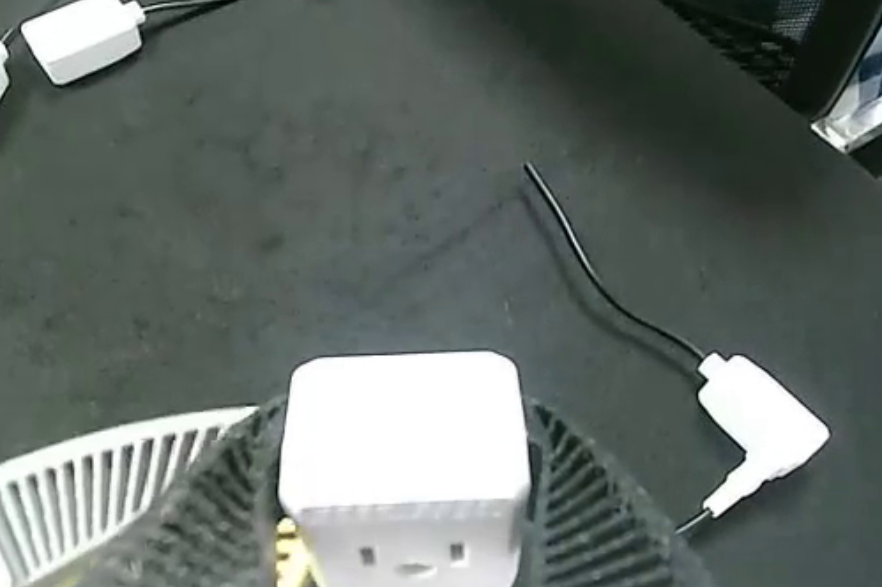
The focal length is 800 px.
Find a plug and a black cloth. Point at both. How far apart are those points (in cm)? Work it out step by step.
Plug: at (87, 34), depth ≈ 40.6 cm
Black cloth: at (287, 188), depth ≈ 39.7 cm
Gap across the image ≈ 12.8 cm
Depth gap = 40.6 - 39.7 = 0.9 cm
Distance = sqrt(gap across the image^2 + depth gap^2) = sqrt(12.8^2 + 0.9^2) = 12.8 cm
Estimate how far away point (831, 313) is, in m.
0.39
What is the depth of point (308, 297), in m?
0.37
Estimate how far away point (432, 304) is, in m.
0.38
